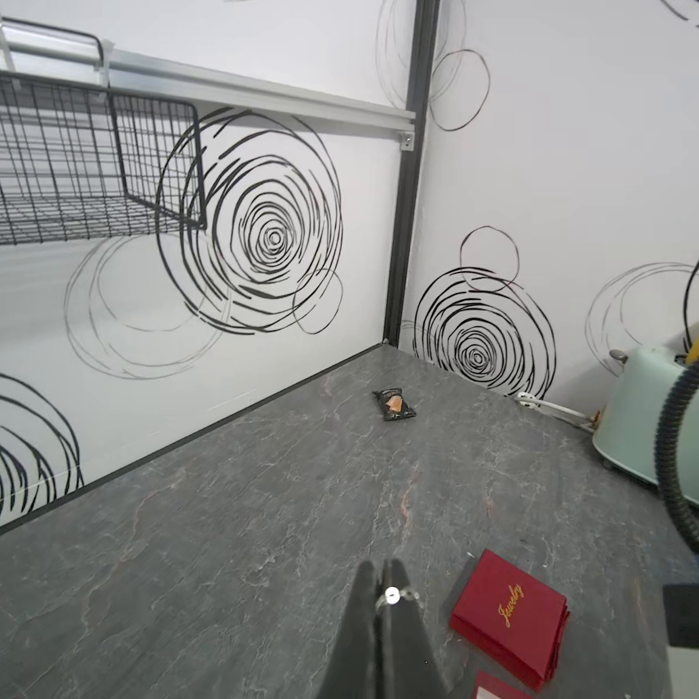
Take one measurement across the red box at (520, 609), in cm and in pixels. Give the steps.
Real size ≈ 8.2 cm
Edge pixels: (491, 656), (538, 581)
Size in pixels = √((538 - 491)² + (656 - 581)²) = 89 px
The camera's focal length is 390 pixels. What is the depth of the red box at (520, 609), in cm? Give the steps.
Depth = focal length · real size / size in pixels = 390 · 8.2 / 89 = 35.9 cm
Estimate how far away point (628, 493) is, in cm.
54.2
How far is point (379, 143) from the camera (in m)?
0.706
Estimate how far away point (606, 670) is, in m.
0.349
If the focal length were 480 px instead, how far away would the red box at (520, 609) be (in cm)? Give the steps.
Depth = focal length · real size / size in pixels = 480 · 8.2 / 89 = 44.2 cm
